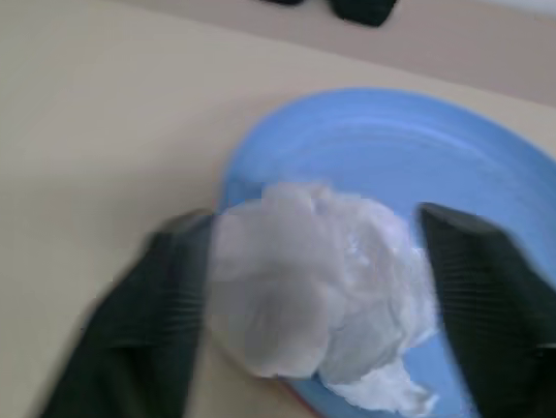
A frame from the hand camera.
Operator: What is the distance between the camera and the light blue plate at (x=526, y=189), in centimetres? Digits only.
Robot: 22.9
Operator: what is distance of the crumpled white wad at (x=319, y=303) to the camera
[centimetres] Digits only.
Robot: 12.3
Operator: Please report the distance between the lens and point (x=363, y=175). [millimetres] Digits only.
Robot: 220
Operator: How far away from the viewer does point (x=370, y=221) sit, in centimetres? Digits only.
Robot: 14.4
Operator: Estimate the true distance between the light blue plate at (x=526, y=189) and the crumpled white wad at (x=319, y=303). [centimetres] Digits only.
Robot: 17.0
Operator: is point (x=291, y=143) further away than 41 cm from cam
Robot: No.
